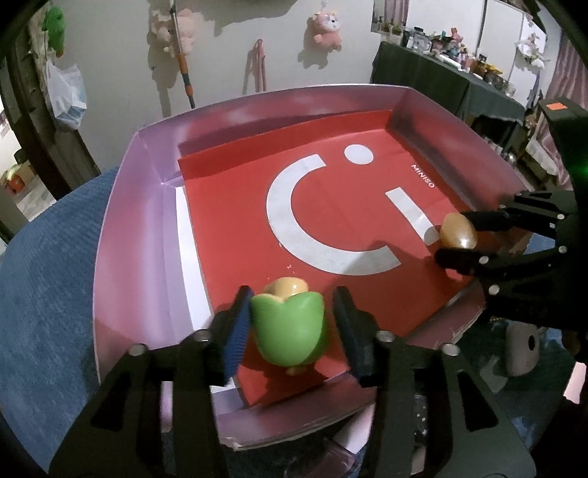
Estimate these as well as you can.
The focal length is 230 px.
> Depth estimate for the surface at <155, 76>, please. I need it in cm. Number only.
76.3
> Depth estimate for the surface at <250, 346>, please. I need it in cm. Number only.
12.5
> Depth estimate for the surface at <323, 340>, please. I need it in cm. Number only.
10.1
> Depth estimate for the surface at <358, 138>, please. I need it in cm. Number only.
24.1
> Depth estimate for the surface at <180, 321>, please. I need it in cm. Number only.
13.3
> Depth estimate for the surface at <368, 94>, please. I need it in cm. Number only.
21.4
